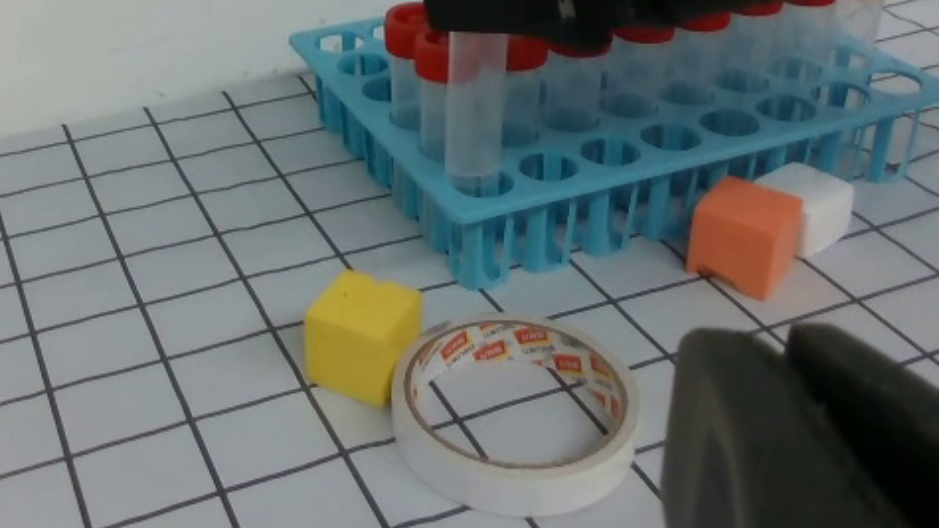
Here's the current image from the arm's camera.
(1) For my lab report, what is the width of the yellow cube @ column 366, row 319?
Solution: 0.039 m
